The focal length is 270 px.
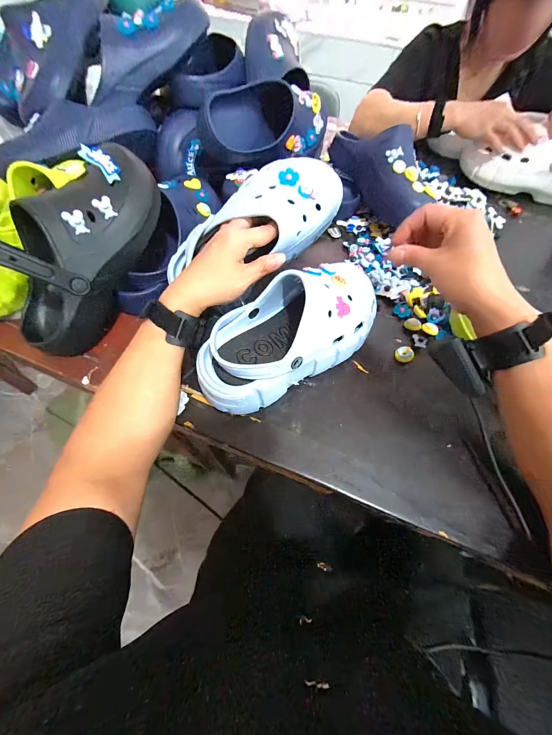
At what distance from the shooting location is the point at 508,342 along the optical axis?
250 millimetres

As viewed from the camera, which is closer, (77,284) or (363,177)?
(77,284)

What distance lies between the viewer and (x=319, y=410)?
339 millimetres

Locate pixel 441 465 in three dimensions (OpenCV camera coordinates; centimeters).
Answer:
(19.4, 11.5, 31.5)

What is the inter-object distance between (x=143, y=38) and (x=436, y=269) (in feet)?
1.963

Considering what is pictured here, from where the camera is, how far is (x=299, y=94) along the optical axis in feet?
1.524

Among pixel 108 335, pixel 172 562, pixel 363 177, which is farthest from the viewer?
pixel 172 562

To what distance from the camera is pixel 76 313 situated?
0.323 metres

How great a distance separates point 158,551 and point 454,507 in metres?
1.019

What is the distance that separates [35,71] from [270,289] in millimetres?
589

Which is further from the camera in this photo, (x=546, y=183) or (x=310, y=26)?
(x=310, y=26)

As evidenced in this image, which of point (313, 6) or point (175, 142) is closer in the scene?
point (175, 142)

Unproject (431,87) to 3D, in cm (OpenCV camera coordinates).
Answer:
(38.4, -69.0, 65.9)

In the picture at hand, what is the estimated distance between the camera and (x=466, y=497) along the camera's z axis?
298 mm

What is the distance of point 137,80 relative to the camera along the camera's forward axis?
1.447 ft

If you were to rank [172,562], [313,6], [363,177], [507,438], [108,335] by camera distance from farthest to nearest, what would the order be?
[313,6] > [172,562] > [363,177] > [108,335] > [507,438]

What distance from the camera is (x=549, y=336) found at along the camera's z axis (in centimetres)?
24.0

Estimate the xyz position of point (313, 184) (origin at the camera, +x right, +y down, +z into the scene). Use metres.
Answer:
(0.046, -0.224, 0.326)

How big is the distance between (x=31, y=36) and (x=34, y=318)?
0.517 m

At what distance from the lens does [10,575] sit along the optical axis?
201 millimetres

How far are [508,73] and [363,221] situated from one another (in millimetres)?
597

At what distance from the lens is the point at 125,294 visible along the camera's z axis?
0.387 metres

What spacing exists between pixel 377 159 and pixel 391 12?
143.9cm
